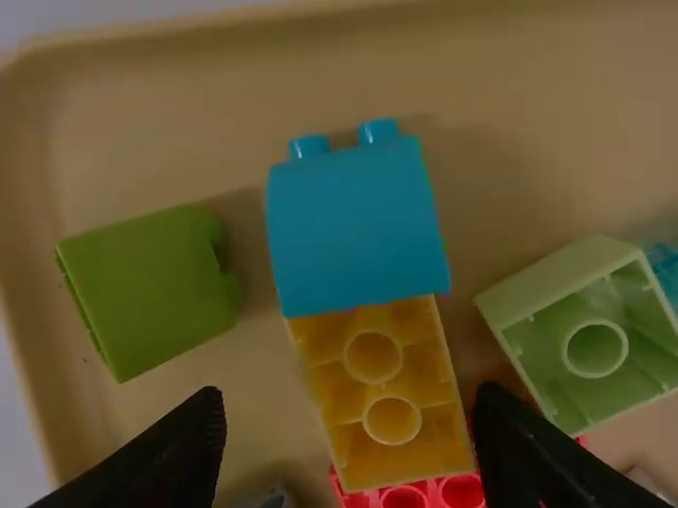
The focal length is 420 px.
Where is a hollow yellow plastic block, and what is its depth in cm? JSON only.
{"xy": [382, 383], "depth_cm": 9.5}
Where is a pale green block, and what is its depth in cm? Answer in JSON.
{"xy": [583, 322], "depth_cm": 9.0}
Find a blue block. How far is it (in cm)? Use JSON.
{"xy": [352, 221], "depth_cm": 8.2}
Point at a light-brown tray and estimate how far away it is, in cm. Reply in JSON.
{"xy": [540, 105], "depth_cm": 10.1}
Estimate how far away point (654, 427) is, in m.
0.12
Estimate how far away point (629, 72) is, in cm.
9.8
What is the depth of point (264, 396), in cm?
12.6
